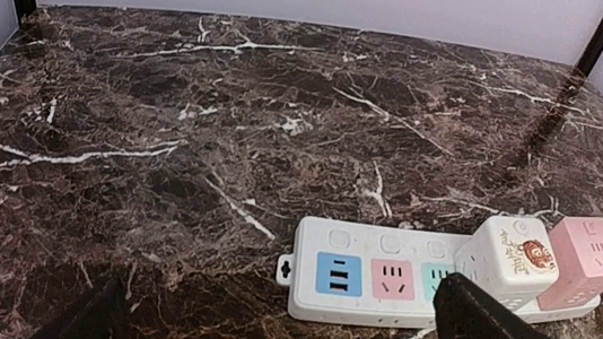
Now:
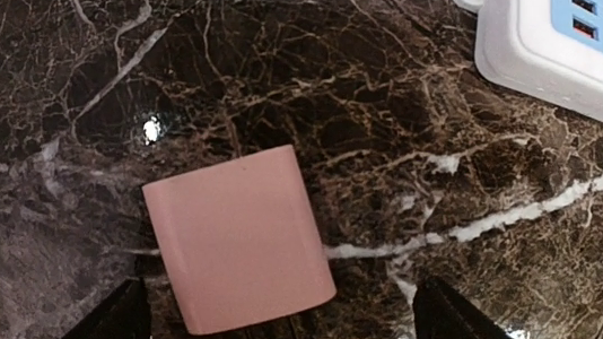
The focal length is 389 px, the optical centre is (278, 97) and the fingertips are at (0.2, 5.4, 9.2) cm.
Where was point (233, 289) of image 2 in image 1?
out of view
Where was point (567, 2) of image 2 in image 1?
[327, 277]
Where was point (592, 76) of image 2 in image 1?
[343, 308]
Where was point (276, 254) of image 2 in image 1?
out of view
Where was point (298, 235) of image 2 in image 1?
out of view
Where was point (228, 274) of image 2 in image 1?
out of view
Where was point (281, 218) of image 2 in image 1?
out of view
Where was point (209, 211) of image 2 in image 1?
out of view
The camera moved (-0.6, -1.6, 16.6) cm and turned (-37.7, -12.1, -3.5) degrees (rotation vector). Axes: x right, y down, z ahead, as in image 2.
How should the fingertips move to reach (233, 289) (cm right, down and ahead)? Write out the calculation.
Match in image 1: out of view, so can't triangulate
Estimated depth ≈ 8.6 cm
Right of the camera ≈ -1.1 cm
Down from the camera ≈ 4.7 cm
From the fingertips = (right, down, depth) − fingertips = (-1.1, 4.7, 8.6) − (0.2, 5.4, 9.2) = (-1.3, -0.7, -0.6) cm
Between the fingers? yes
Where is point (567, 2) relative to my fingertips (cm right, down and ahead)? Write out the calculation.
Match in image 1: (327, 277)
Lens distortion: too large to triangulate
Estimated depth ≈ 10.1 cm
Right of the camera ≈ 9.6 cm
Down from the camera ≈ -3.1 cm
From the fingertips = (right, down, depth) − fingertips = (9.6, -3.1, 10.1) − (0.2, 5.4, 9.2) = (9.4, -8.5, 0.9) cm
Between the fingers? no
